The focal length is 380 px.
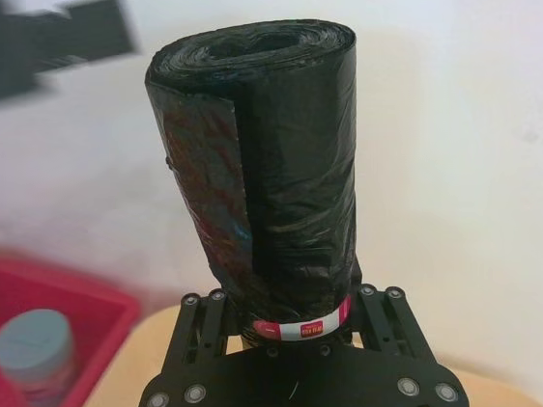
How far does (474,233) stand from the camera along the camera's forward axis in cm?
25.9

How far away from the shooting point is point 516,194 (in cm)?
23.6

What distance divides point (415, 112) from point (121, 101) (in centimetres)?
19.5

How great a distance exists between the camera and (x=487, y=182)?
0.236 m

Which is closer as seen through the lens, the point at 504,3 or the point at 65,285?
the point at 504,3

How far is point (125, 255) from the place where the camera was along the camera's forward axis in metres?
0.355

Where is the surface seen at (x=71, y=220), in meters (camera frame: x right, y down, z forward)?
(-0.181, 0.015, 0.344)

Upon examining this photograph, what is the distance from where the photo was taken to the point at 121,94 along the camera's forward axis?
260mm

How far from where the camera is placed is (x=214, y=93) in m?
0.073

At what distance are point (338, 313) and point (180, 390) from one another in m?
0.060

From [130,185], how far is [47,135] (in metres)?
0.074

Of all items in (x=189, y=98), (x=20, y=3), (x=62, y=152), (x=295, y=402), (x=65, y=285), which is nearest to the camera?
(x=189, y=98)

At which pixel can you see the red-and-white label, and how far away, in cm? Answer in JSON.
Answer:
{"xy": [302, 329], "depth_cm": 13.1}

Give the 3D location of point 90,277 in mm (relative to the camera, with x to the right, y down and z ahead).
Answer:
(-181, 74, 381)

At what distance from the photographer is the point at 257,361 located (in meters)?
0.113

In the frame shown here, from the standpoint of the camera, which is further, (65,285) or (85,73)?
(65,285)

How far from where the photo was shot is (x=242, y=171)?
0.086 metres

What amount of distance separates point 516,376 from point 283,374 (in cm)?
31.5
